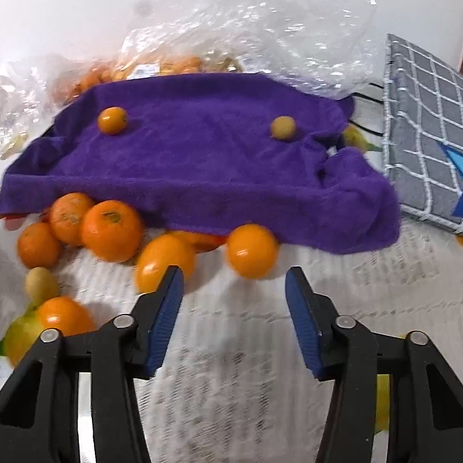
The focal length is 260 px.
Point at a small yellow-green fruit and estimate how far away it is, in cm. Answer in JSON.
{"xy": [283, 127], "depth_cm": 23.3}
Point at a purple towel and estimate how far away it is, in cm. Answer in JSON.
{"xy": [196, 161], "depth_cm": 23.0}
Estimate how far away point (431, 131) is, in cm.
22.2
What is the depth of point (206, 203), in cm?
16.5
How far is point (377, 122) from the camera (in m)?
0.276
